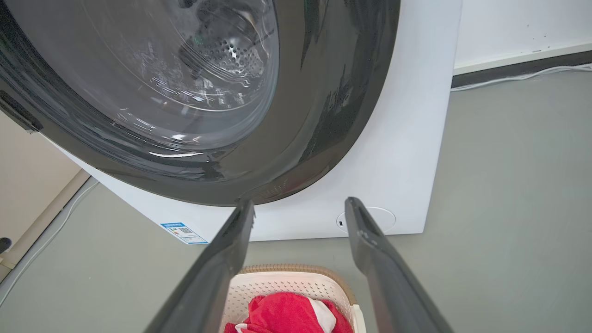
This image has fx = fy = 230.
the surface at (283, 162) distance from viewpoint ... 25.9 centimetres
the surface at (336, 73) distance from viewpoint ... 18.3 centimetres
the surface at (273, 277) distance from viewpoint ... 35.8 centimetres
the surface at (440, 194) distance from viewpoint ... 47.7 centimetres
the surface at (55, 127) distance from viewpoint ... 29.4 centimetres
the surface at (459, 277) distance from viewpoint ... 36.7 centimetres
